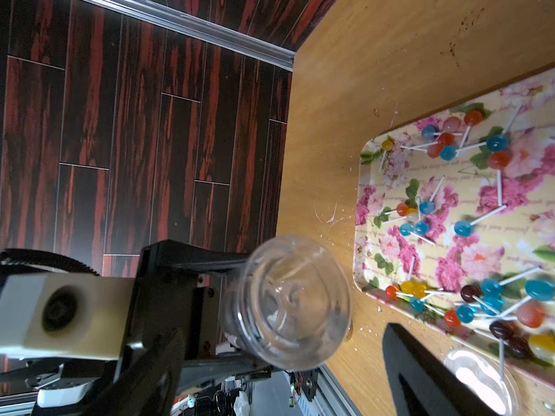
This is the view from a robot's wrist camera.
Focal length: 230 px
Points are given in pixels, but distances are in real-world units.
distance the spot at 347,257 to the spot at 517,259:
23 centimeters
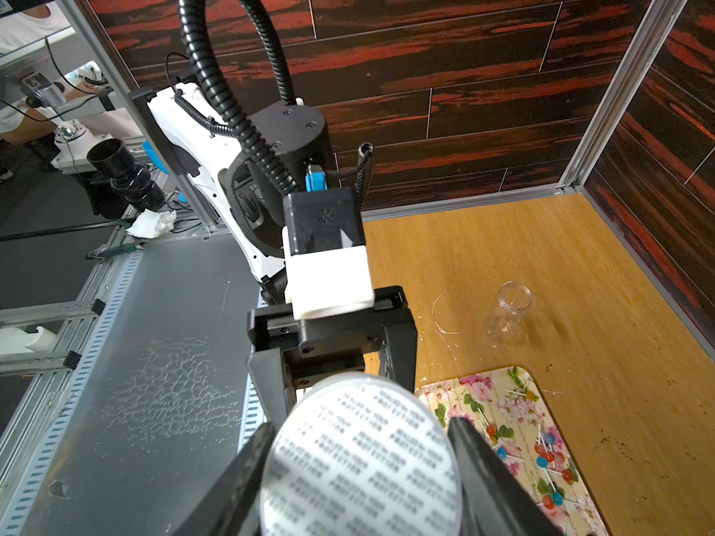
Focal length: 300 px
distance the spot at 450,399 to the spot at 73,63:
102 centimeters
